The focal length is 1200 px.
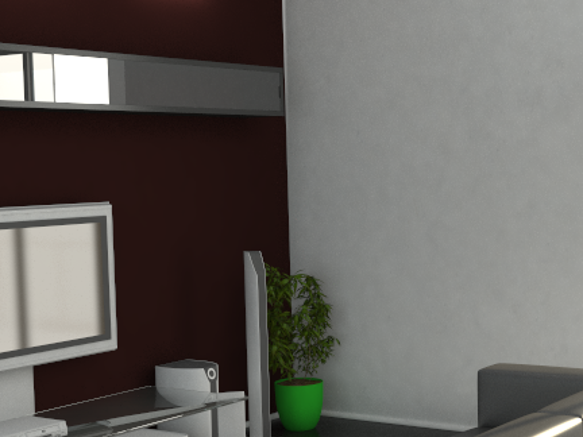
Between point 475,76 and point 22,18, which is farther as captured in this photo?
point 475,76

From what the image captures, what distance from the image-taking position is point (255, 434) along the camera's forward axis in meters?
7.18

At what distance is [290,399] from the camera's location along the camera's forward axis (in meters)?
7.49

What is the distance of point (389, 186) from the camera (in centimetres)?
760

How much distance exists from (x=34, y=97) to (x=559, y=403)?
297cm

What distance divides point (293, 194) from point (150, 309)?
4.79ft

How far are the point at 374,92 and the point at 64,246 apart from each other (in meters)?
2.34

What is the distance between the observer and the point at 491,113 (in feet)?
23.4

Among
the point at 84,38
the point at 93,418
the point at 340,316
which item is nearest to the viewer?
the point at 93,418

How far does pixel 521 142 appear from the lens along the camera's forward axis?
7.01 meters

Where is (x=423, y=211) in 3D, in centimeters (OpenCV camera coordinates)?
(82, -5, 745)

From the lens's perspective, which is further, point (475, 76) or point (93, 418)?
point (475, 76)

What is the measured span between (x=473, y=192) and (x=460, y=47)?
880 millimetres

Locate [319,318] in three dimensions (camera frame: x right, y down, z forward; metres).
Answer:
(0.18, 0.64, 7.61)

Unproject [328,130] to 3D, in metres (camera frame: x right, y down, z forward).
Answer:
(0.25, -0.58, 7.87)

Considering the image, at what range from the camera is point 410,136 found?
7.48m

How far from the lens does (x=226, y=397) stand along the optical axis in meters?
6.49

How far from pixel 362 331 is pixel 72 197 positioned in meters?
2.17

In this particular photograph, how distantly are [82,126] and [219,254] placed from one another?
1.32 meters

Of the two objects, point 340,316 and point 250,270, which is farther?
point 340,316

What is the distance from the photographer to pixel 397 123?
7537 mm

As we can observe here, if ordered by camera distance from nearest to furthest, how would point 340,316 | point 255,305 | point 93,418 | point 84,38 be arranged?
point 93,418, point 84,38, point 255,305, point 340,316

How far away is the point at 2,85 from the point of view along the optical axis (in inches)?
232
